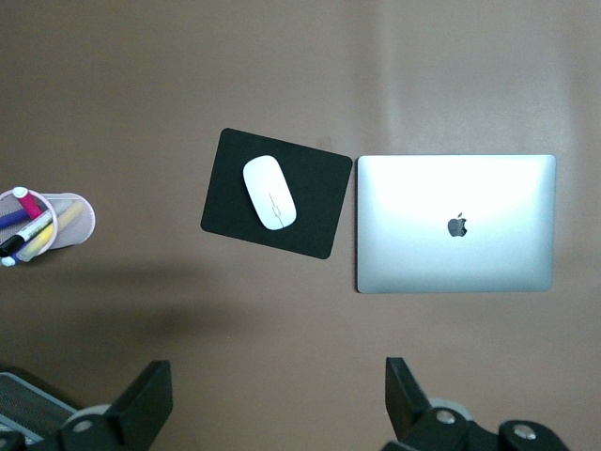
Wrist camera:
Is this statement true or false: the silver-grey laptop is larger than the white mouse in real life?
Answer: True.
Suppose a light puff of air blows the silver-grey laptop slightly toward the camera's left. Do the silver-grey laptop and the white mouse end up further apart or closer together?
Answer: Closer together.
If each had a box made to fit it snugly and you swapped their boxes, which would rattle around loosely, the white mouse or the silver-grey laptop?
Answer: The white mouse.
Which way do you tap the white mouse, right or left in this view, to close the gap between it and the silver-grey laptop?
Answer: Right.
